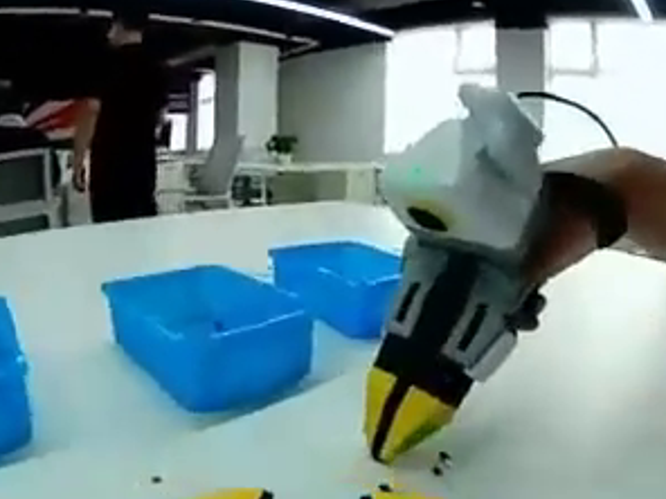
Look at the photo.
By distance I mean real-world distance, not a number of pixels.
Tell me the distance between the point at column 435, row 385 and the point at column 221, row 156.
Roughly 261.4 cm.

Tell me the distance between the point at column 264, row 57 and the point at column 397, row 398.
Roughly 550.4 cm.

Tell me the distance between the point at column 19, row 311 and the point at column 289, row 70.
Roughly 546.8 cm.

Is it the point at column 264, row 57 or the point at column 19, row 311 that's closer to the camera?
The point at column 19, row 311.

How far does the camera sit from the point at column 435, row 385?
Roughly 23.9 cm.

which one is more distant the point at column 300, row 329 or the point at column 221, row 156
The point at column 221, row 156.

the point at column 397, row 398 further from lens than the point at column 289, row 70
No.

